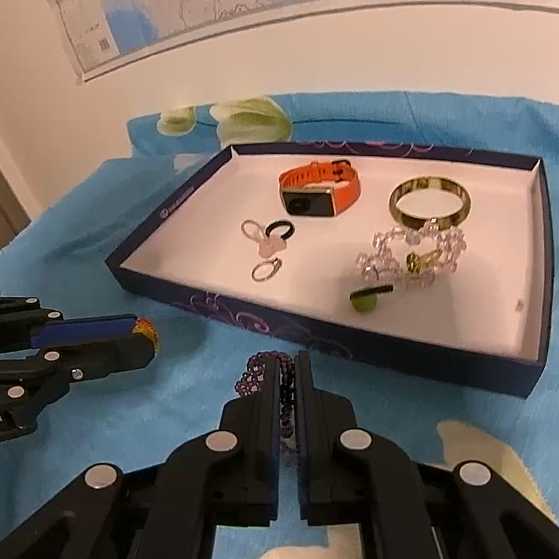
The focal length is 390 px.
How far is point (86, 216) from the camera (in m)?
0.427
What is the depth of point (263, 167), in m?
0.374
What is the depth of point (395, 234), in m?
0.255
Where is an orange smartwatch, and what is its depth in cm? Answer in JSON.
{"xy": [306, 196], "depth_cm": 28.9}
